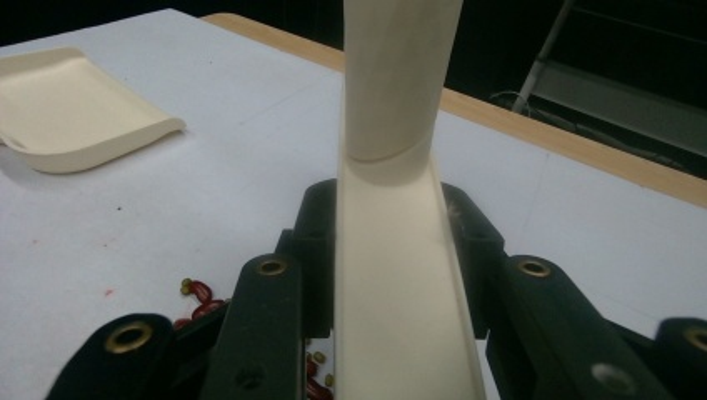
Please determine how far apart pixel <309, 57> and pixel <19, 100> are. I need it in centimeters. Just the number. 28.8
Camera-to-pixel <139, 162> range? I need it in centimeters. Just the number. 26.1
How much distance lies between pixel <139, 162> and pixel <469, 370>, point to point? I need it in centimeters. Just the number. 26.9
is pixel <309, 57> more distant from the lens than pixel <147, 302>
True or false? true
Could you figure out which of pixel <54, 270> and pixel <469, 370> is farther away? pixel <54, 270>
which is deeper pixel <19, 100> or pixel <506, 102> pixel <506, 102>
